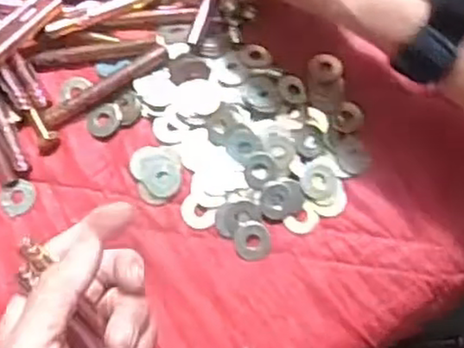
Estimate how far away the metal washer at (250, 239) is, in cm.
39.8
